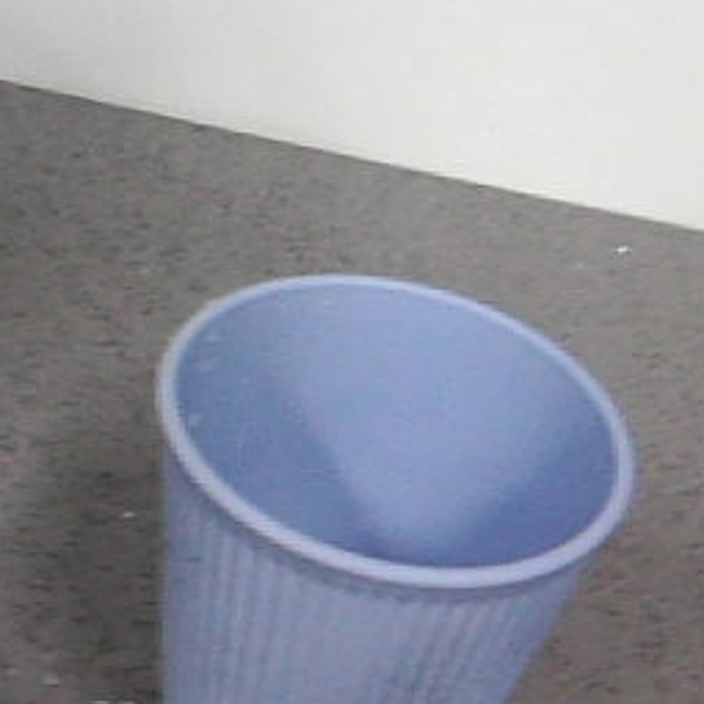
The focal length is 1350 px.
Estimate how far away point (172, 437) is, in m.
0.21
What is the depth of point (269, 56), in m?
0.51
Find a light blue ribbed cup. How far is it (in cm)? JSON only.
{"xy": [376, 575], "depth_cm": 19.8}
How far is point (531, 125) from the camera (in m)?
0.53
